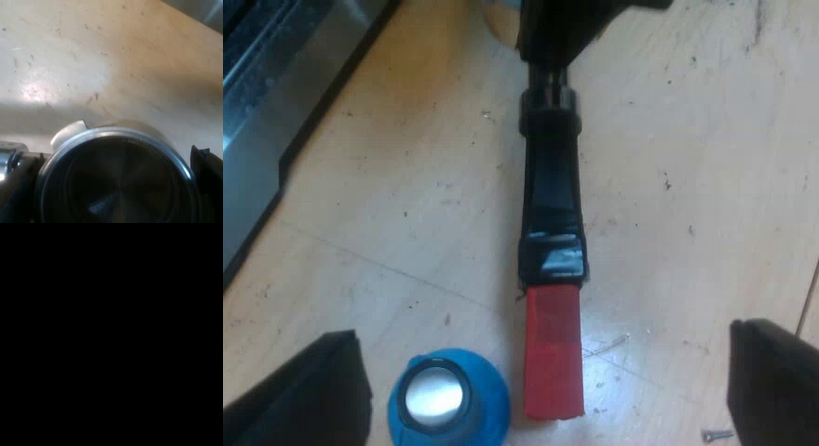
Q: Distance from camera: which is greater, the spot at pixel [265, 72] or the wooden table at pixel [707, 167]?
A: wooden table at pixel [707, 167]
Q: I want to know how far the spot at pixel [535, 133] is from the wooden table at pixel [707, 167]. Measure in centimetres. Roughly is fine. Just the number.
A: 12
Q: camera to the spot at pixel [435, 189] distance pls
Measure in centimetres. Roughly is fine. Just the number.
A: 28
Q: Which is the far one, the spot at pixel [547, 51] or the spot at pixel [244, 86]?
A: spot at pixel [244, 86]
Q: the depth at the spot at pixel [535, 133] in centimetres? Roughly is fine. Just the number.
A: 21
Q: How far is the spot at pixel [495, 22] from me, looking through this camera in centimetres? Roughly is fine. Just the number.
A: 31
Q: I'd like the distance from the camera to the spot at pixel [607, 240]. Measure in centimetres. Roughly is fine. Just the number.
A: 27
